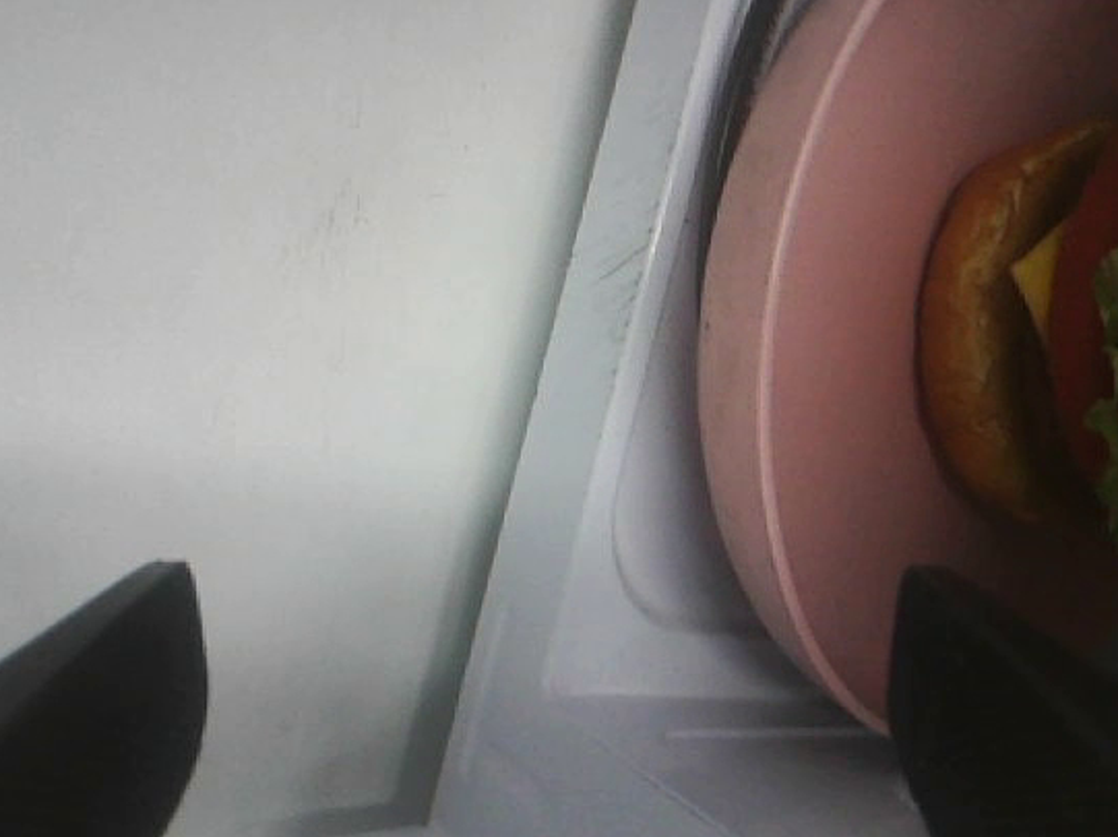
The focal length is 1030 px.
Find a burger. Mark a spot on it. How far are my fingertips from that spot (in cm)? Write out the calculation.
Where the fingertips would meet: pixel (550, 637), depth ≈ 12.0 cm
Burger: pixel (1067, 286), depth ≈ 22.5 cm
Ahead = object depth − fingertip depth = 22.5 − 12.0 = 10.5 cm
Right of the fingertips ≈ 11.2 cm
Down from the fingertips ≈ -4.9 cm
Total distance = √(ahead² + right² + down²) = √(10.5² + 11.2² + (-4.9)²) = 16.1 cm
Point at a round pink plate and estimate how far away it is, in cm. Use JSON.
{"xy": [978, 32], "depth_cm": 26.1}
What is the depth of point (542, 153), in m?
0.26
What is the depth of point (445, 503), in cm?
25.5
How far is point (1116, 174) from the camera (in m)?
0.22
